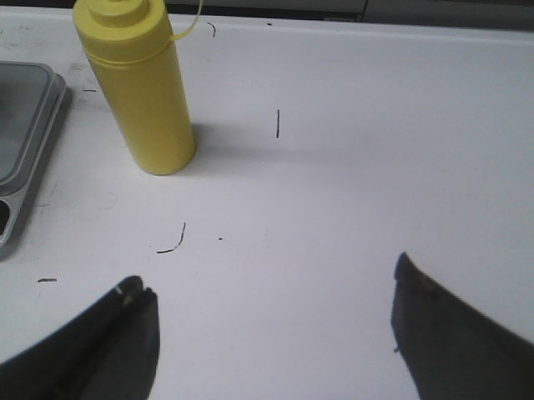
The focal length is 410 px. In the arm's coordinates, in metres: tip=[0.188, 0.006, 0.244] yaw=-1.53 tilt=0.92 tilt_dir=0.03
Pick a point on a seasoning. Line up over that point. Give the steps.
Seasoning: at (138, 87)
Going straight down, the gripper lands at: (271, 394)
Error right in the picture ≈ -0.092 m
Error up in the picture ≈ 0.187 m
Picture right, in the arm's axes = (cos(yaw), sin(yaw)) = (cos(-1.53), sin(-1.53)) = (0.041, -0.999)
Picture up, in the arm's axes = (-sin(yaw), cos(yaw)) = (0.999, 0.041)
Move = error right × picture right + error up × picture up = -0.092 × (0.041, -0.999) + 0.187 × (0.999, 0.041) = (0.183, 0.100) m
New position = tip + move = (0.188, 0.006) + (0.183, 0.100) = (0.371, 0.106) m
Length of the move = √(0.183² + 0.100²) = 0.209 m
Lined up already (within 0.02 m)? 0.209 ≥ 0.02, so no
